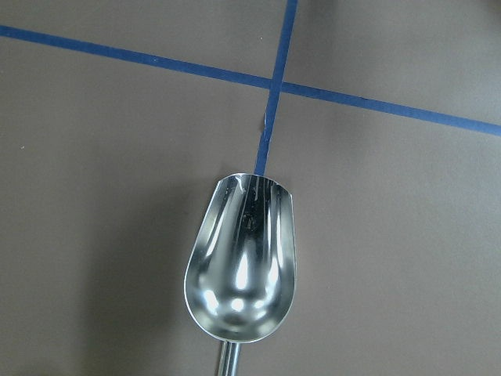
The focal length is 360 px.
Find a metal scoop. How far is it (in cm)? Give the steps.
Location: (240, 272)
Edge pixels: (189, 263), (293, 289)
Size in the image = sqrt((293 - 189)**2 + (289 - 263)**2) = 107 px
Real size ~ 9.6 cm
Depth = focal length * real size / size in the image = 360 * 9.6 / 107 = 32.3 cm
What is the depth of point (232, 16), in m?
0.348
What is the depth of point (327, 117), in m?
0.354
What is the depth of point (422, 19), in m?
0.357
